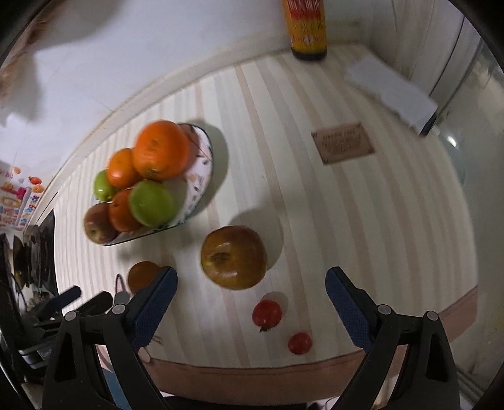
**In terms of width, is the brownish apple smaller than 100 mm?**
yes

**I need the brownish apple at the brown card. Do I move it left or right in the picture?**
right

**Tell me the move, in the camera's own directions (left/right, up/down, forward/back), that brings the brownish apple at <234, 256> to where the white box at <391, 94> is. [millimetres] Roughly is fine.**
217 mm to the right; 209 mm up; 20 mm forward

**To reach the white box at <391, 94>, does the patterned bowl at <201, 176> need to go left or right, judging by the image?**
right

